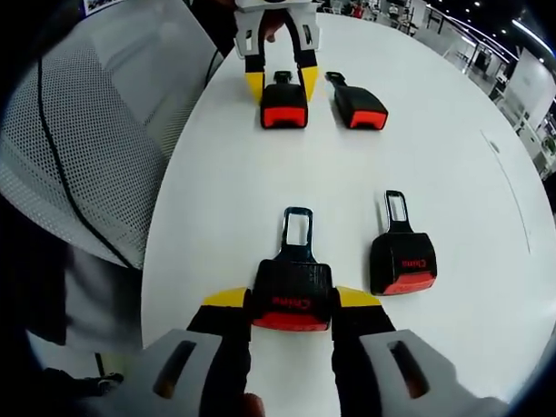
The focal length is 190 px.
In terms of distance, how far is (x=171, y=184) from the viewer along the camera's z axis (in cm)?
17.6

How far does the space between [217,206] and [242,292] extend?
0.285 feet

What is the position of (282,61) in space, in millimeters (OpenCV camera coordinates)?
(6, -305, 315)

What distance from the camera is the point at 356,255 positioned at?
0.142 metres

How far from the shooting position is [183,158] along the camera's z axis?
0.633 feet

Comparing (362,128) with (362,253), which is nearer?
(362,253)

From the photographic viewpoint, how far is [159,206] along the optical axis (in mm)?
165

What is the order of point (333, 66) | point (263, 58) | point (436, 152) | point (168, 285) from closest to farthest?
point (168, 285), point (263, 58), point (436, 152), point (333, 66)

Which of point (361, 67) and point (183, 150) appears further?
point (361, 67)

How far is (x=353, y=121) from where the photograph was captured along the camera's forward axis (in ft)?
0.626

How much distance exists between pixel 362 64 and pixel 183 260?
497 mm

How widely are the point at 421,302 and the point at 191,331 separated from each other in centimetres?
17.2

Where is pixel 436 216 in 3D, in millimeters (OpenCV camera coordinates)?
(169, 9, 155)

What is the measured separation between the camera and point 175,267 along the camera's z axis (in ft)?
0.455

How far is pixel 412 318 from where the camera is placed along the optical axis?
11.3 cm

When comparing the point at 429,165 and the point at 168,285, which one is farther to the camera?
the point at 429,165

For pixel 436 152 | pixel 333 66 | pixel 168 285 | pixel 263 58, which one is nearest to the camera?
pixel 168 285

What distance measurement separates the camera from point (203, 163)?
0.615 feet

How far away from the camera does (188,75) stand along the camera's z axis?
0.248m

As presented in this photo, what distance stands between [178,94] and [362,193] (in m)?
0.294

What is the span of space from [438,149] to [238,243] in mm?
300

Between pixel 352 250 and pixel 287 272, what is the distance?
59 mm

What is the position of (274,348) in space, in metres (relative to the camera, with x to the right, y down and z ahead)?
(-0.003, 0.099, 0.111)
